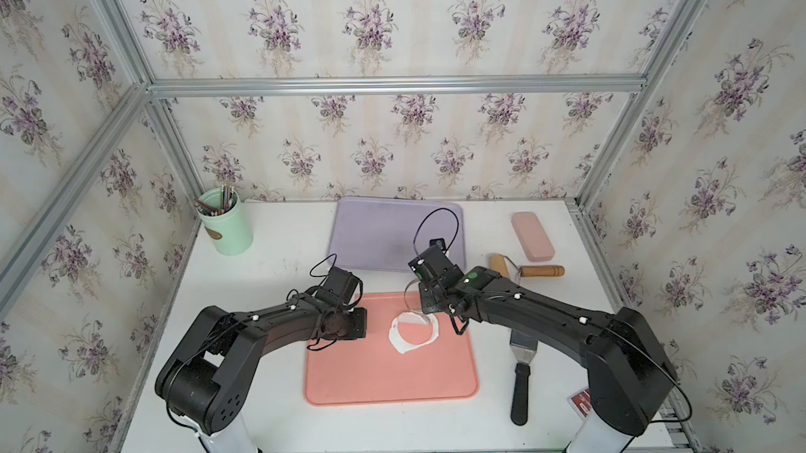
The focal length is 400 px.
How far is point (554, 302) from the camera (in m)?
0.556
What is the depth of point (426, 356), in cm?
91.9
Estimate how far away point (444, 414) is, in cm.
83.7
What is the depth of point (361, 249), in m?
1.115
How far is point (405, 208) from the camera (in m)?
1.226
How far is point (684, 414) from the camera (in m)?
0.886
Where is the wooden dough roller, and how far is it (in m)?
(525, 270), 1.039 m
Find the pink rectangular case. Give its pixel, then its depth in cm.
(536, 243), 110.8 cm
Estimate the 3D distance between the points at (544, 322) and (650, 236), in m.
0.669
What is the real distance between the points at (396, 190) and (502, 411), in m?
0.686
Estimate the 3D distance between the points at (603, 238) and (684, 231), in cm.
29.8
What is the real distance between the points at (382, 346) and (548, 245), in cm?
54.1
